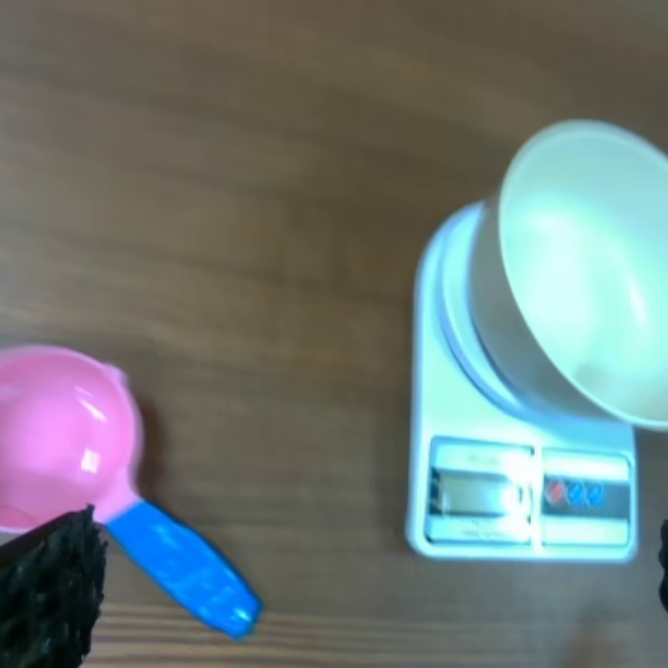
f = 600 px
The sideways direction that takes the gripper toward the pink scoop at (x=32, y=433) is left.
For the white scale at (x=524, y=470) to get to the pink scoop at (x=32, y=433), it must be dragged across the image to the left.
